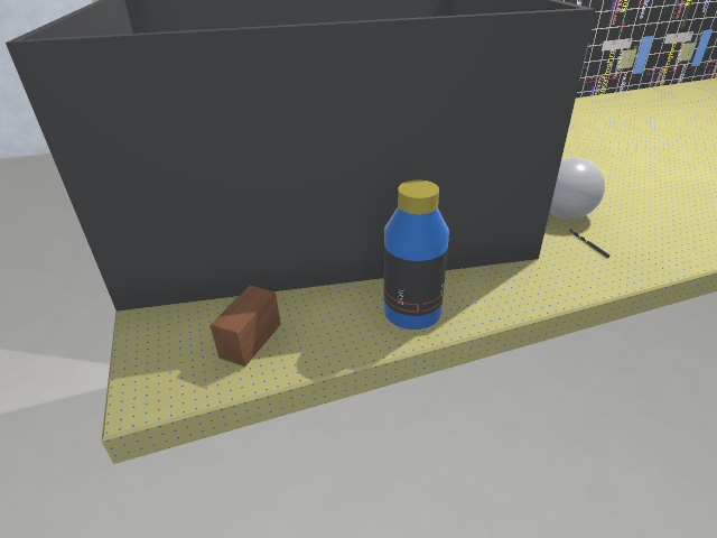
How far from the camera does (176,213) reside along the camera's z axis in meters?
0.387

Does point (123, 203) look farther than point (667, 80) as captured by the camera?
No

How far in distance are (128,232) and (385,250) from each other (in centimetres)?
20.8

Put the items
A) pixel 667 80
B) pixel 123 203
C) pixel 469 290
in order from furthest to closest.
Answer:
1. pixel 667 80
2. pixel 469 290
3. pixel 123 203

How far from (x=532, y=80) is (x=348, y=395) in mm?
283

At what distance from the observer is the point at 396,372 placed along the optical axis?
0.383 metres

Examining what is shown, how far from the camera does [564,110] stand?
0.393 meters

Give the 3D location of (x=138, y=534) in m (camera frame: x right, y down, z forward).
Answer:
(-0.412, 0.496, 0.905)

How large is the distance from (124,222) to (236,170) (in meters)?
0.100

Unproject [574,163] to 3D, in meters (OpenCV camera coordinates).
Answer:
(0.226, -0.111, 0.505)

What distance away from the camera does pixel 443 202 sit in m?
0.423

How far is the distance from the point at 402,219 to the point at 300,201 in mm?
93

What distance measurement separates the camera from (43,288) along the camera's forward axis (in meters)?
1.540

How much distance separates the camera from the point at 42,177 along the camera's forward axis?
224.5 centimetres

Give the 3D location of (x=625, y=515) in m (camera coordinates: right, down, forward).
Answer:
(0.503, 0.463, 0.910)

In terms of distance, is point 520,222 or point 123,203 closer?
point 123,203

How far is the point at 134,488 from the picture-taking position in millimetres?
980

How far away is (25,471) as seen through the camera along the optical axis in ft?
3.335

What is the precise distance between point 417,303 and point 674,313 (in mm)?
1303

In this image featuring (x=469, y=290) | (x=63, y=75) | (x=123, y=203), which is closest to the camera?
(x=63, y=75)

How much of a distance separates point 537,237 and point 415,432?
72.4cm

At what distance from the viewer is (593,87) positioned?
3.667 feet
